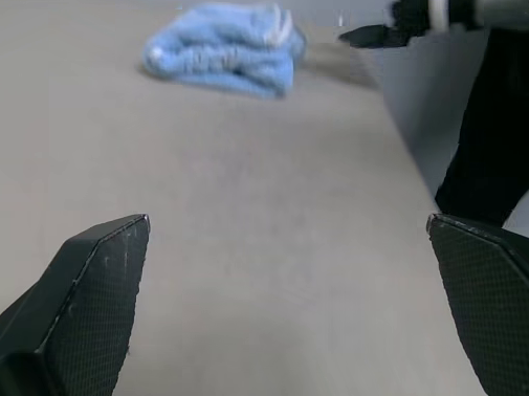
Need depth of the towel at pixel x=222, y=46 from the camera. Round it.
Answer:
0.41 meters.
